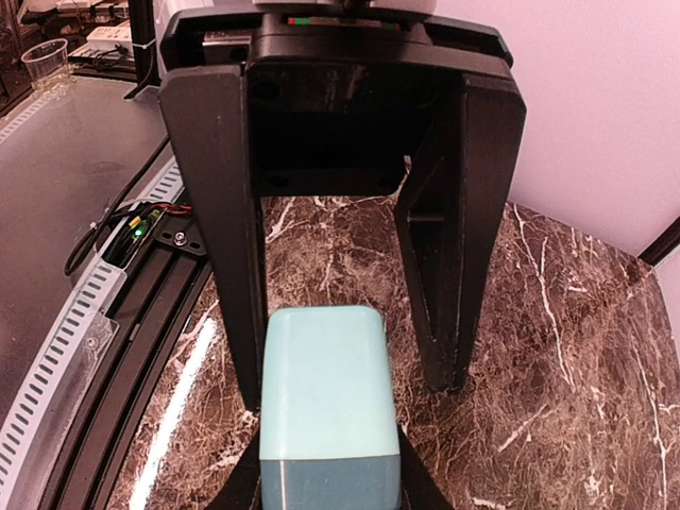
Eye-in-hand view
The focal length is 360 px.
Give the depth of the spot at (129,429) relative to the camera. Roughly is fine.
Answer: about 251mm
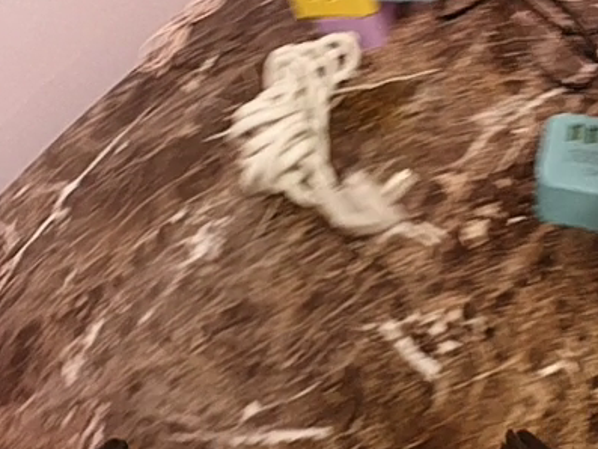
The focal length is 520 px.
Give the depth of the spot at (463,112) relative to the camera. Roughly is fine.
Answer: about 304mm
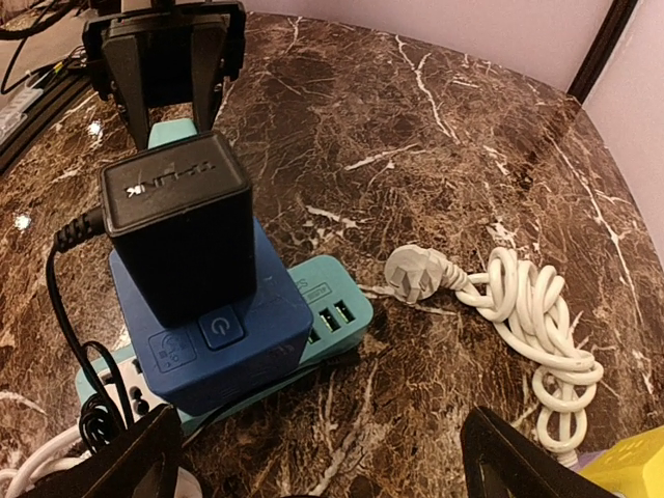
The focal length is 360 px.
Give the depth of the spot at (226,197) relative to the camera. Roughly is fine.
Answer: about 83mm
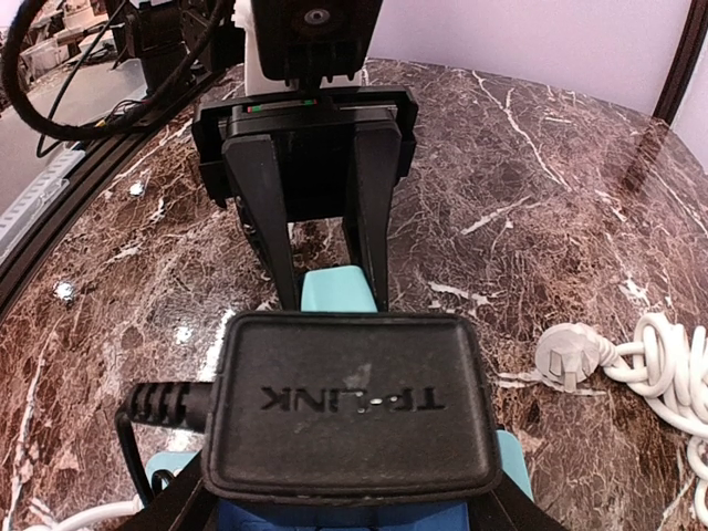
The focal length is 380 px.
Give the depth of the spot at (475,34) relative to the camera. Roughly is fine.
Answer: about 482mm
